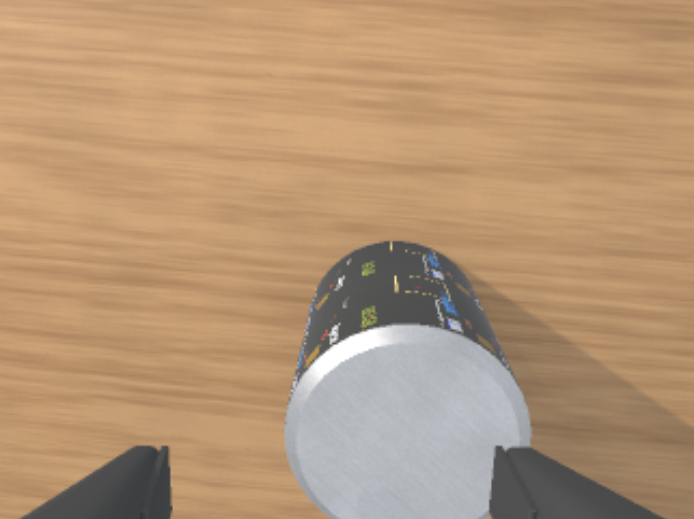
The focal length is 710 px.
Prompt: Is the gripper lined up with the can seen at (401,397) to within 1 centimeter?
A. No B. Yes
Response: A

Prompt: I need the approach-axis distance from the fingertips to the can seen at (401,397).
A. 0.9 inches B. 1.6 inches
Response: B

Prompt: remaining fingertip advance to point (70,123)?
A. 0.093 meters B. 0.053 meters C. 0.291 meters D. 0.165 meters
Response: D

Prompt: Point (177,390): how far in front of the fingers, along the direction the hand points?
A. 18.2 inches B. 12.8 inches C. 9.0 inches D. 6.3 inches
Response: D

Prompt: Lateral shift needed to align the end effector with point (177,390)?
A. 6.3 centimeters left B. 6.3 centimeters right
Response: A

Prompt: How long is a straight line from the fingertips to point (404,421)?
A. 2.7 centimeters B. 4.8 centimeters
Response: B

